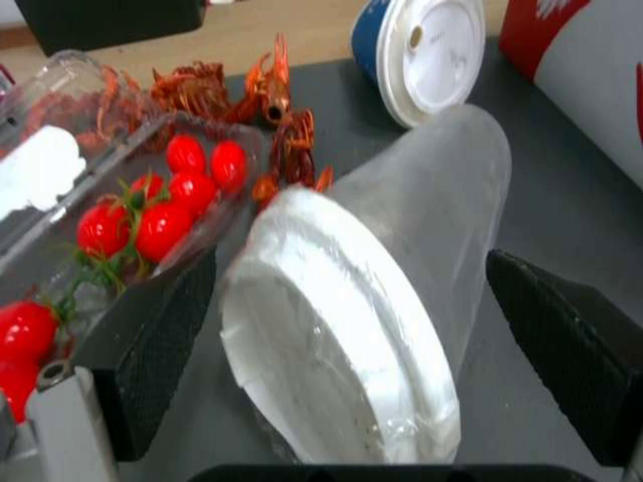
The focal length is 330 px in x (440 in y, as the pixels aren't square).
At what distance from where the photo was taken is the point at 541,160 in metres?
0.24

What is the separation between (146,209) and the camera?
197mm

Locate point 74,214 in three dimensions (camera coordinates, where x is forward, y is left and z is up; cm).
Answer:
(21.4, 16.4, 1.4)

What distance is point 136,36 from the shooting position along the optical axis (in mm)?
472

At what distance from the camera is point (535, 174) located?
0.23 m

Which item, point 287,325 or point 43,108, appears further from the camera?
point 43,108

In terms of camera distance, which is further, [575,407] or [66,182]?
[66,182]

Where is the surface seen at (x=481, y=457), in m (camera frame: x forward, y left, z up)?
(0.136, -0.067, -0.068)

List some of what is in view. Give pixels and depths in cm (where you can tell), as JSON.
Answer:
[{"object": "clear plastic cup", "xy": [401, 267]}, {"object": "blue cup", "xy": [422, 57], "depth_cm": 23.8}, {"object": "takeout bag", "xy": [590, 88], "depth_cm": 22.7}]

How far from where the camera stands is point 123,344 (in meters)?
0.07

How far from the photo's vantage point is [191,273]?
0.323 feet

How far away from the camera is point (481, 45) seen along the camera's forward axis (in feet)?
0.81

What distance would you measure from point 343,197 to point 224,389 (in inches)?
4.13

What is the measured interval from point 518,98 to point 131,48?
498 millimetres

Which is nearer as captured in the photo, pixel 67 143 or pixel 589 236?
pixel 589 236

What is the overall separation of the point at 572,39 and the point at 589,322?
23.5 cm

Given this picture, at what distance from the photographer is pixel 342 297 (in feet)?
0.27

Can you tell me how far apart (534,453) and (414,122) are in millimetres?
189
